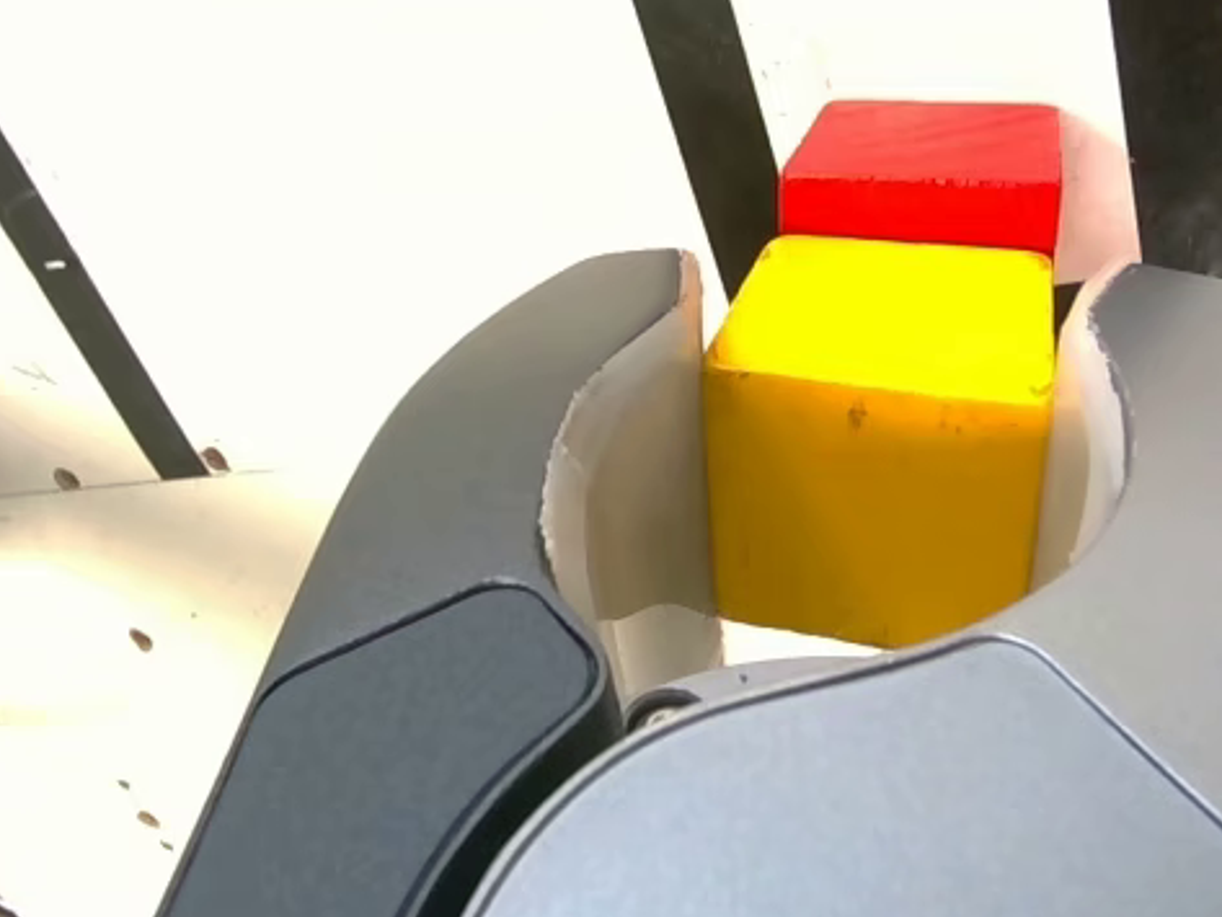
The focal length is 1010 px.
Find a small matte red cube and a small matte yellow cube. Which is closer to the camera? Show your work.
Small matte red cube: at (962, 174), depth ≈ 13.8 cm
Small matte yellow cube: at (877, 373), depth ≈ 10.9 cm
Comparison: 10.9 < 13.8
Closer: small matte yellow cube
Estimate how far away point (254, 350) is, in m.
0.26
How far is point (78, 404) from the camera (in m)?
0.29
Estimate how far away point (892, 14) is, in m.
0.17
